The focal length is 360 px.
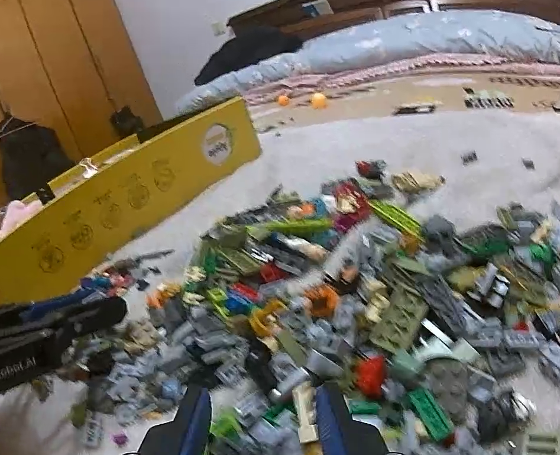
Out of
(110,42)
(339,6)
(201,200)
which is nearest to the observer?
(201,200)

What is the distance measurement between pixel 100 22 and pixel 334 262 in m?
2.914

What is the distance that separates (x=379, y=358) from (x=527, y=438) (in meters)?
0.070

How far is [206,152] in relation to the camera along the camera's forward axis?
459 mm

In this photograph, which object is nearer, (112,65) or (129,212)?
(129,212)

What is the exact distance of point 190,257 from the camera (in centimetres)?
28.3

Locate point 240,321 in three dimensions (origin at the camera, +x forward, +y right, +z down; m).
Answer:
(0.179, -0.020, 0.047)

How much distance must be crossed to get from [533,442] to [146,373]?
188 millimetres

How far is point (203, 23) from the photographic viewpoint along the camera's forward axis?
7.260 ft

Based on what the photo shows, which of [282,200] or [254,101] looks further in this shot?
[254,101]

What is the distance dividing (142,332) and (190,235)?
4.91 inches

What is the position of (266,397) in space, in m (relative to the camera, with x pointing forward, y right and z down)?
(0.144, -0.006, 0.072)

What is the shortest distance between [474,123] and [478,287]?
14.36 inches

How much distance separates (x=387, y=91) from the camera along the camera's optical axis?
89.3 centimetres

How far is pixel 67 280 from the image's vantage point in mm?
325

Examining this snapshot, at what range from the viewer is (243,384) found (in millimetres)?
153

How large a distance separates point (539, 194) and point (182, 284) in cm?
28.1

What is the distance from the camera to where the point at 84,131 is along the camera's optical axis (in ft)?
7.067

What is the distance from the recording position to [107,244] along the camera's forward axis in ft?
1.182

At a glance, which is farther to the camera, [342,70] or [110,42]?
[110,42]

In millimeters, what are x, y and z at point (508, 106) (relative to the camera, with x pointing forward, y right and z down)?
(537, 405, -238)

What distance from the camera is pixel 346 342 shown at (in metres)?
0.147

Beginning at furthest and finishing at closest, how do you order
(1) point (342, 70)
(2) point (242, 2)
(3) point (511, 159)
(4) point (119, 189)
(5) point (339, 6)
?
(2) point (242, 2) > (5) point (339, 6) > (1) point (342, 70) > (4) point (119, 189) > (3) point (511, 159)
